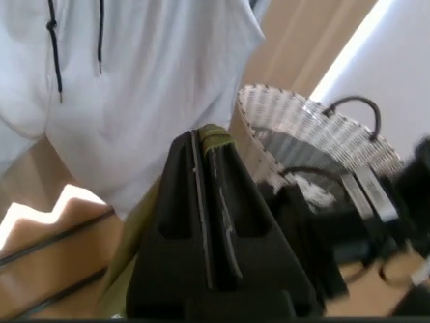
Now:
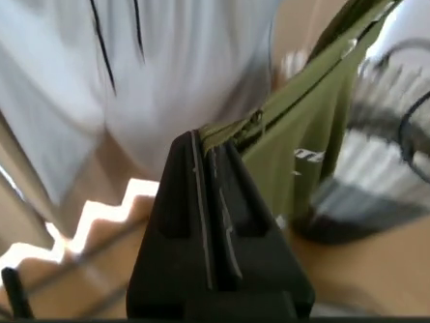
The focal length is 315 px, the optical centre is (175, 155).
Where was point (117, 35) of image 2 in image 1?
[74, 41]
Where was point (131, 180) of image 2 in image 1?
[68, 186]
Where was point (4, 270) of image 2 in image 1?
out of view
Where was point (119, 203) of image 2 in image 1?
[49, 209]
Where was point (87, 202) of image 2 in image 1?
[13, 204]
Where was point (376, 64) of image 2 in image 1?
[324, 109]
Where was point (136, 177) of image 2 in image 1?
[73, 184]
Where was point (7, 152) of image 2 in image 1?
out of view
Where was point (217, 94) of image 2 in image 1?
[174, 123]
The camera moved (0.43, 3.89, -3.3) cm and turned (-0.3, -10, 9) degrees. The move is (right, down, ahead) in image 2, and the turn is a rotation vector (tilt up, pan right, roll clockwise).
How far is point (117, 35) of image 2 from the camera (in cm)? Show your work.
Match in image 1: (74, 41)
Lens distortion: small
Without the rotation = (74, 41) rotated by (0.3, 10, -9) degrees = (116, 56)
Shift in y = 56 - 35 = 21 px
Pixels from centre = 56 - 155 = -99 px
Depth = (focal length * move down - pixels from centre * move ahead) / shift = (315 * 3.89 - (-99) * (-3.3)) / 21 = (1225.35 - 326.7) / 21 = 898.65 / 21 = 42.8 cm
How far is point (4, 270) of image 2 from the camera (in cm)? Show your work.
Match in image 1: out of view, so can't triangulate
Estimated depth: about 95.5 cm
